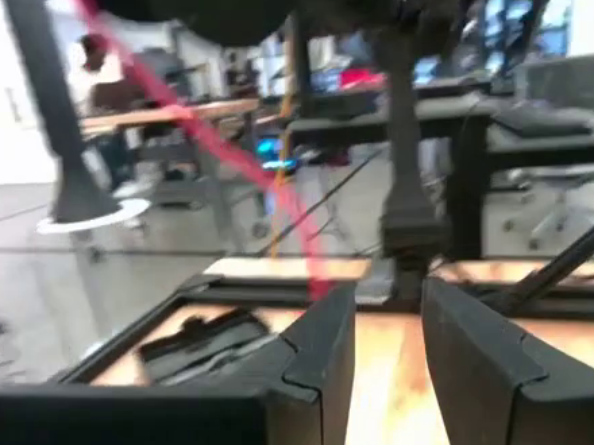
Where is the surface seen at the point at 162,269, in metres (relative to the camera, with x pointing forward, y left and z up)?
(2.977, 0.861, -0.303)

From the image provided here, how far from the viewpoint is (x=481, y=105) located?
862mm

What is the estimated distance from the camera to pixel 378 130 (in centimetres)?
91.2

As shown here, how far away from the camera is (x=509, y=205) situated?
10.324 ft

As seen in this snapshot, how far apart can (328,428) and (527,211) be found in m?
3.38

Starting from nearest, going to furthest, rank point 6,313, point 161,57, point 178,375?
point 178,375, point 6,313, point 161,57

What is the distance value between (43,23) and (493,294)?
1826 mm

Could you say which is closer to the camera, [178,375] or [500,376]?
[500,376]

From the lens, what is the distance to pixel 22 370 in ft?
6.71

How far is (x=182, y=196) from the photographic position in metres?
3.30

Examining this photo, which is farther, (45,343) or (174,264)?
(174,264)

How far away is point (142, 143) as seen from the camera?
11.908 ft

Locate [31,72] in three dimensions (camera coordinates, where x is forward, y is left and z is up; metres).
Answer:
(1.715, 0.956, 0.548)

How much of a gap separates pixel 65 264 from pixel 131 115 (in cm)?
120.7

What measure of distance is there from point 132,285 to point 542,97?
2.64 meters

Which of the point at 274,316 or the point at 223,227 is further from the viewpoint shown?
the point at 223,227

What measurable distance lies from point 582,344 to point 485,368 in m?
0.51

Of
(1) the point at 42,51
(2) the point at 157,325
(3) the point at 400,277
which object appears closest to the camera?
(3) the point at 400,277

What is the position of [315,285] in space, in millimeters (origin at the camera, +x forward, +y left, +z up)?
(689, -30, -98)

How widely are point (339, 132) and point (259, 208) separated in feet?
8.24

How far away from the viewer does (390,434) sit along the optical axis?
0.40 meters

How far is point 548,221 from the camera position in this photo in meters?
2.57

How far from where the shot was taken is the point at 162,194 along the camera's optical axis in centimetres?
334.5
